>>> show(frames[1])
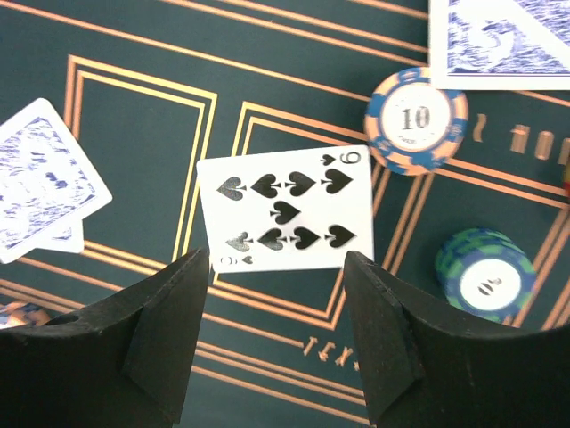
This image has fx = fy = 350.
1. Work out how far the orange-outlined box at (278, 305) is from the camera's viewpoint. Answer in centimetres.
20.0 centimetres
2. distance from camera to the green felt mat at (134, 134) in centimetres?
18.3 centimetres
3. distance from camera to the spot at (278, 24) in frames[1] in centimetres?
16.1 centimetres
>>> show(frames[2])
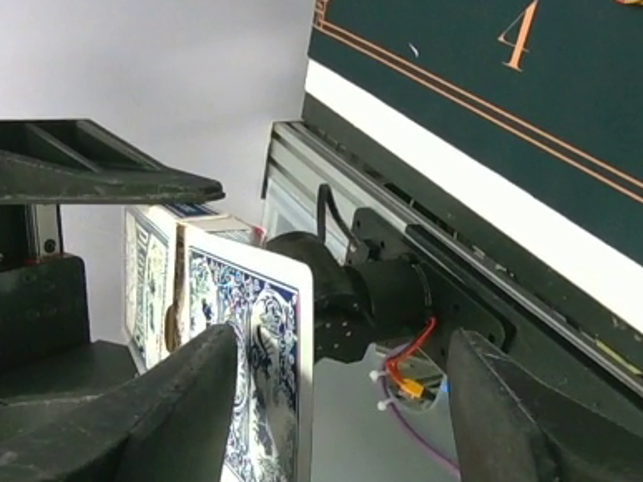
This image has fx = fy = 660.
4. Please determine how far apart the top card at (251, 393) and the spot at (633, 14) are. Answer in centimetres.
30.9 centimetres
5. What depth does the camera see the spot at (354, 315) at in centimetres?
45.3 centimetres
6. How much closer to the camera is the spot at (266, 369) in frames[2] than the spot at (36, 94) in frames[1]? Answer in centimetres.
3.8 centimetres
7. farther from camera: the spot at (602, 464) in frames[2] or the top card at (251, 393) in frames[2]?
the top card at (251, 393) in frames[2]
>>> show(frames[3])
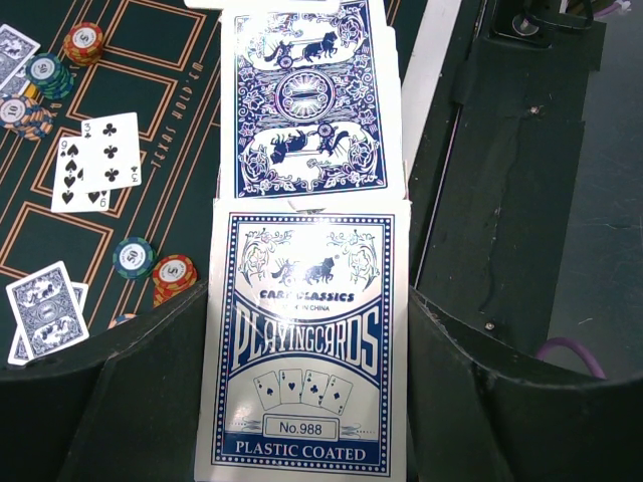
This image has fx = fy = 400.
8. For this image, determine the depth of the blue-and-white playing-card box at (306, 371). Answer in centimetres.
12.2 centimetres
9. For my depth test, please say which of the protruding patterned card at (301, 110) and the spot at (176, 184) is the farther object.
the spot at (176, 184)
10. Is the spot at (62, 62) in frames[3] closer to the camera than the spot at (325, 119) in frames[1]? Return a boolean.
false
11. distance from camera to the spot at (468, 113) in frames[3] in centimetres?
43.6 centimetres
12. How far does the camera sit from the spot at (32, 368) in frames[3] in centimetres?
6.8 centimetres
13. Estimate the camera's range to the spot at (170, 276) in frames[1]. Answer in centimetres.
10.7 centimetres
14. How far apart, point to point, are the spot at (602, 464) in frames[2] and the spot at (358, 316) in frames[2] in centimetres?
38.6 centimetres
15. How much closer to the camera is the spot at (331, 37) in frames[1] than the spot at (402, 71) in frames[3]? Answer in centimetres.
28.7 centimetres
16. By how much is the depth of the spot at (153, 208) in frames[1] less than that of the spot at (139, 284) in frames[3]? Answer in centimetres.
21.0 centimetres
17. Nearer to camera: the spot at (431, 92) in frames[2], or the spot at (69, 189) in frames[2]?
the spot at (69, 189) in frames[2]
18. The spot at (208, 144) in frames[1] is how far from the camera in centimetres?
18.0 centimetres
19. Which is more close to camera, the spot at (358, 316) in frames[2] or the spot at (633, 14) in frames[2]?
the spot at (633, 14) in frames[2]
